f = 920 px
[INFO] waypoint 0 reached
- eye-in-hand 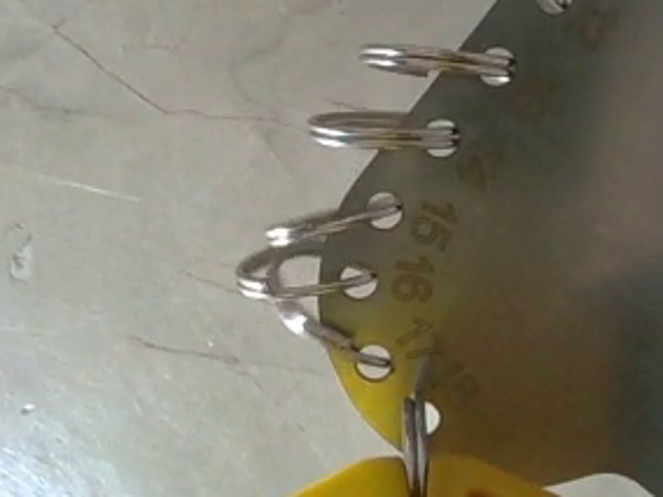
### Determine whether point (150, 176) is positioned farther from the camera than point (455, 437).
Yes.

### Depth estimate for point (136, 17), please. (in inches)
6.8 inches.

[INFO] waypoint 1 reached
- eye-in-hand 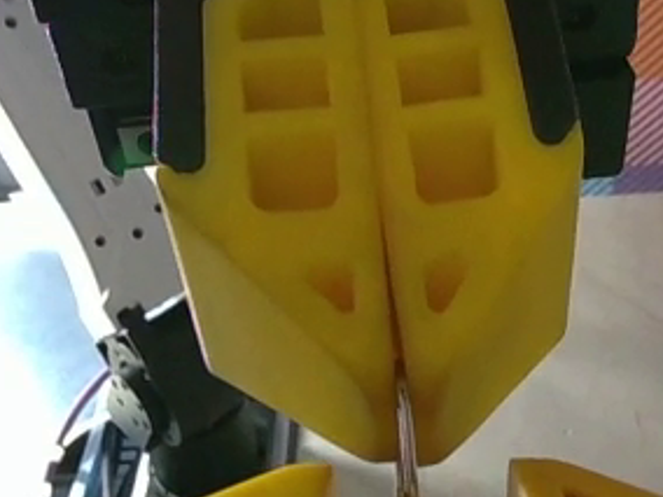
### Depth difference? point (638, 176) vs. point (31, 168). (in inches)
13.6 inches.

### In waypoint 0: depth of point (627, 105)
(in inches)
4.6 inches.

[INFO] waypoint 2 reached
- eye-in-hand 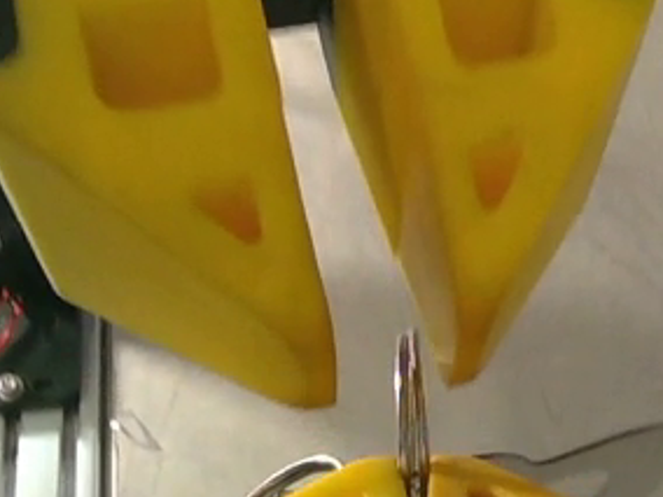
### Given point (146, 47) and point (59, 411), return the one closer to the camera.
Point (146, 47).

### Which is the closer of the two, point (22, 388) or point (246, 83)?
Point (246, 83).

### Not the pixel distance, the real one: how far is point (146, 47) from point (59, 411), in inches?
18.6 inches.

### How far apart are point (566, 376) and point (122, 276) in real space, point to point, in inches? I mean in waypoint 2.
20.0 inches.

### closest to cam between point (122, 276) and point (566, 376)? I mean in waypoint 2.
Point (122, 276).

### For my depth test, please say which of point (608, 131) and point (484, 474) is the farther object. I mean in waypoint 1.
Point (484, 474).

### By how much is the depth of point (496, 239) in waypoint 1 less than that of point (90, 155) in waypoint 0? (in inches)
3.5 inches.

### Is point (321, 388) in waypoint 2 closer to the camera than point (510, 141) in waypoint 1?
Yes.

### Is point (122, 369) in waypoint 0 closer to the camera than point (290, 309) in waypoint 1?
No.

